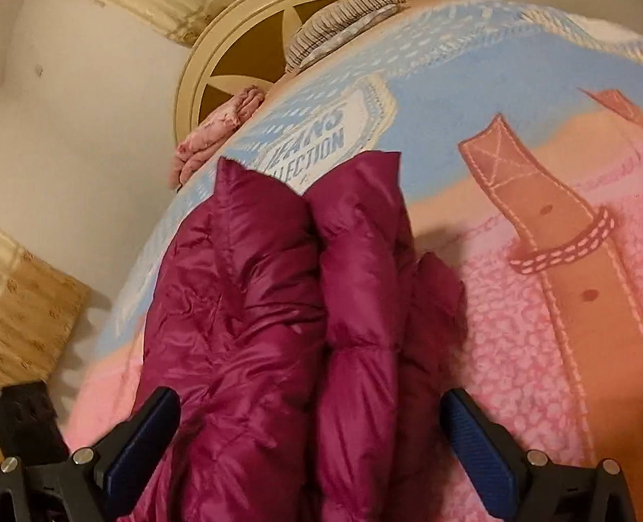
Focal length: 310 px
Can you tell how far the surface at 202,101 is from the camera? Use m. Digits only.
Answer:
1.54
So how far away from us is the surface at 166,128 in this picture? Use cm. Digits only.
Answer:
171
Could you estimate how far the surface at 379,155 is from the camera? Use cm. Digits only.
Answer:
15
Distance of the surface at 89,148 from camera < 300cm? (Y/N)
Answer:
Y
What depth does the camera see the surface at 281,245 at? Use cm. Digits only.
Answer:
12
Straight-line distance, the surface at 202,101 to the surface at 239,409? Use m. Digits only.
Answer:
1.86
